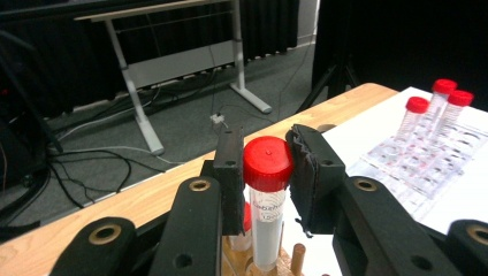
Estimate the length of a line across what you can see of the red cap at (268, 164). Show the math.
Actual size ~ 2.0 cm
Edge pixels: (268, 136), (268, 191)
Apparent size = 191 - 136 = 55 px
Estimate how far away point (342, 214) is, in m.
0.071
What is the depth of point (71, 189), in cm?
122.9
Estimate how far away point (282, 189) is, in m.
0.087
